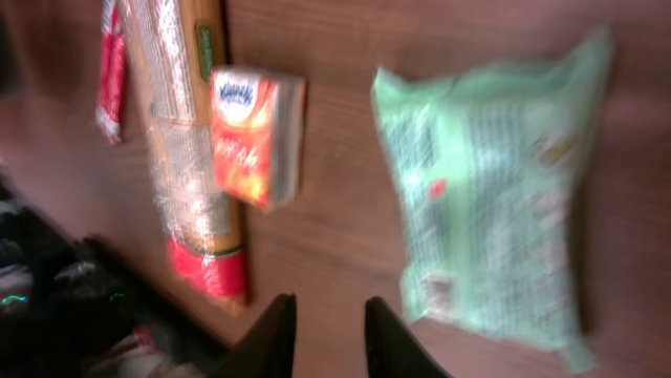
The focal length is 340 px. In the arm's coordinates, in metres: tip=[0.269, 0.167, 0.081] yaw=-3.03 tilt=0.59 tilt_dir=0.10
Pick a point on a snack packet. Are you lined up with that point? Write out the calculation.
Snack packet: pixel (488, 129)
Spot straight below the gripper: (427, 207)
Offset right in the image: about 0.019 m
Offset up in the image: about 0.039 m
Image right, in the arm's axes = (cos(yaw), sin(yaw)) = (cos(-3.03), sin(-3.03)) = (-0.994, -0.111)
Image up, in the arm's axes = (-sin(yaw), cos(yaw)) = (0.111, -0.994)
Move = offset right * image right + offset up * image up = 0.019 * (-0.994, -0.111) + 0.039 * (0.111, -0.994) = (-0.015, -0.041) m
New position = tip + move = (0.269, 0.167) + (-0.015, -0.041) = (0.254, 0.126) m
Distance to move = sqrt((-0.015)^2 + (-0.041)^2) = 0.044 m
Lined up (within 0.02 m)? 0.044 >= 0.02, so no
